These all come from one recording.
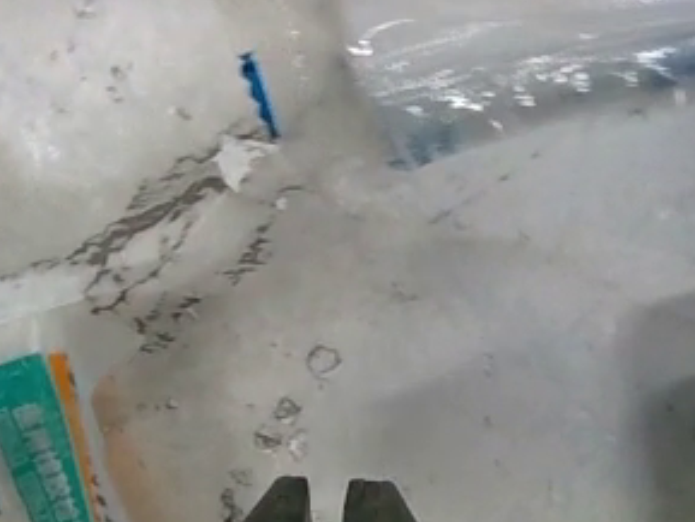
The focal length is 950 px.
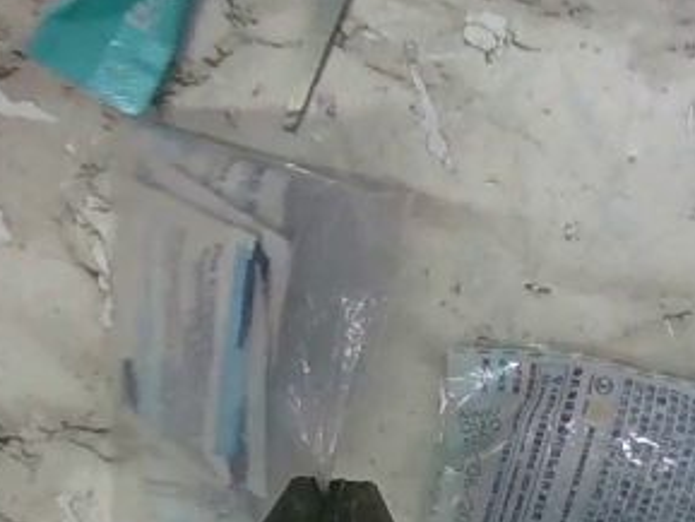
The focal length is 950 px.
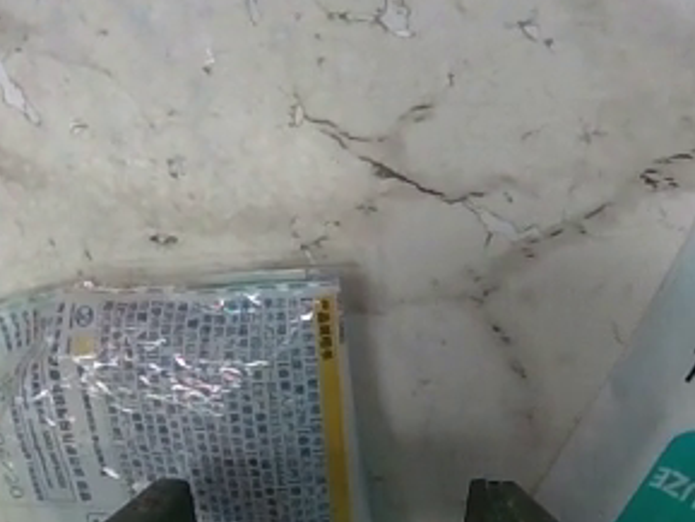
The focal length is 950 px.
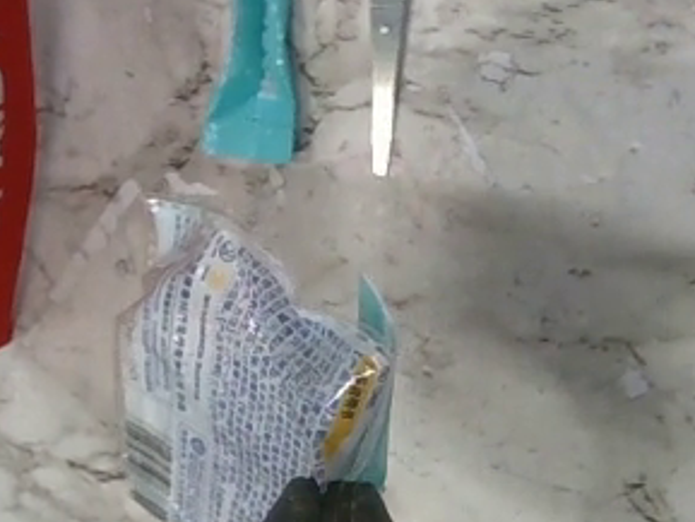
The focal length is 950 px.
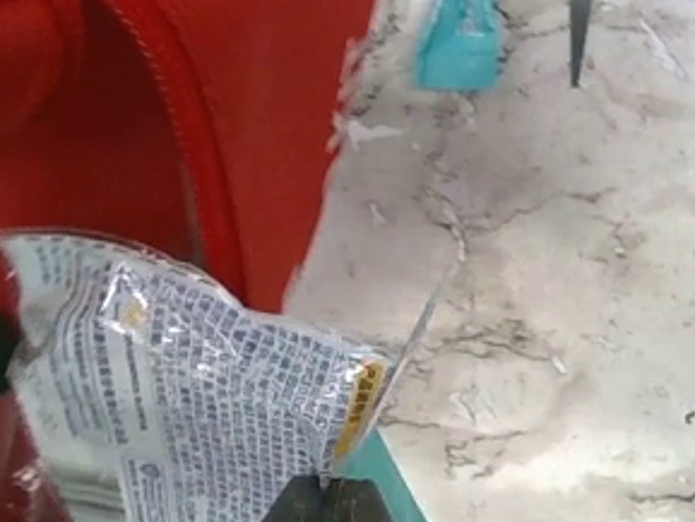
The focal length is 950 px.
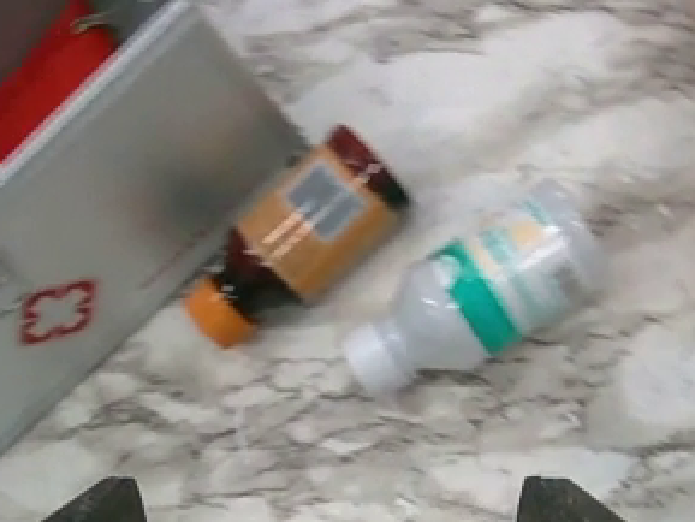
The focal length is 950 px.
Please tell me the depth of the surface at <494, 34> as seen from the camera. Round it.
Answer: 42 centimeters
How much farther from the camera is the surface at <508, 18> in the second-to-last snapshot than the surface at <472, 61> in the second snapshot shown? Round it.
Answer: 10 centimeters
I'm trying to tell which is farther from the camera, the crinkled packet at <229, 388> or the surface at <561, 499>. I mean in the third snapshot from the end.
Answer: The surface at <561, 499>
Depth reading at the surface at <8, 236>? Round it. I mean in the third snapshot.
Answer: 16 centimeters
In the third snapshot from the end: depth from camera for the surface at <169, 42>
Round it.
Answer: 25 centimeters
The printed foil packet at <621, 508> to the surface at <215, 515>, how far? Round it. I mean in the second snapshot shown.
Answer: 9 centimeters
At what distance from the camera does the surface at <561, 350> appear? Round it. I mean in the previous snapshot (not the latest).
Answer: 29 centimeters
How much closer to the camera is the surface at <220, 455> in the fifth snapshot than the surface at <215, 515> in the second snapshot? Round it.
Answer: 5 centimeters
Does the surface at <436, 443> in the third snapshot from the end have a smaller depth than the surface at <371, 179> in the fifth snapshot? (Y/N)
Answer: Y
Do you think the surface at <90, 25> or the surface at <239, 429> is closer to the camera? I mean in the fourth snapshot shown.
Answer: The surface at <239, 429>
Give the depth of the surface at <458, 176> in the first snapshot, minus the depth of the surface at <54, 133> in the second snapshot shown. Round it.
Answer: -4 centimeters
